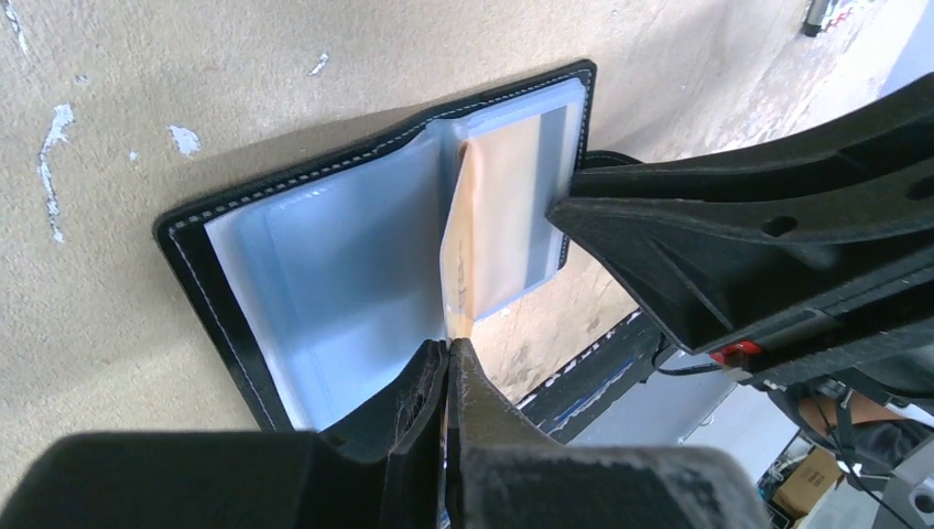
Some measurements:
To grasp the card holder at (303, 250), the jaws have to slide left.
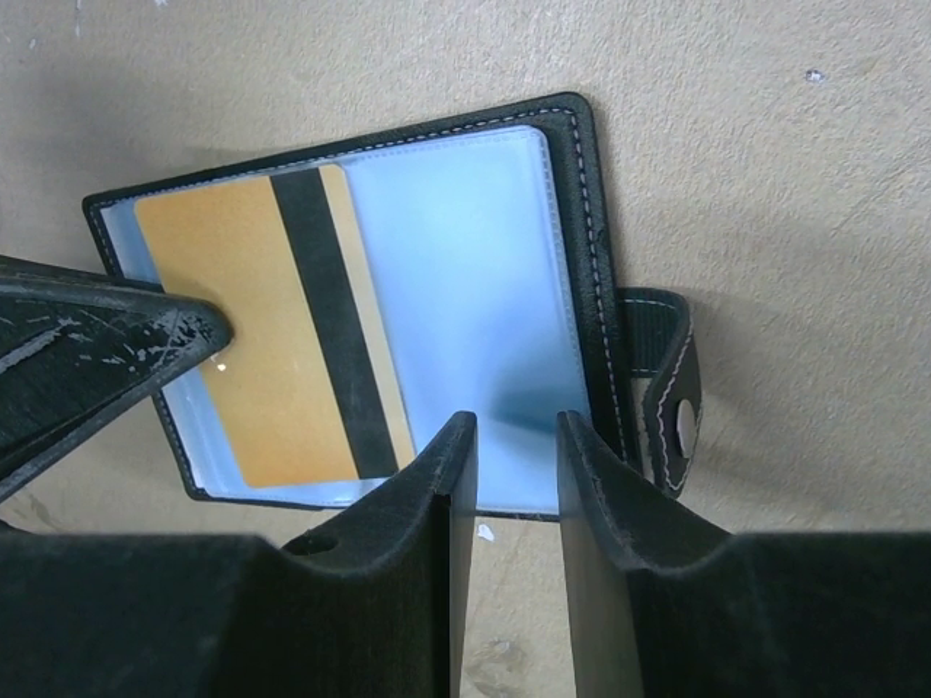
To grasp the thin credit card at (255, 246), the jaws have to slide left.
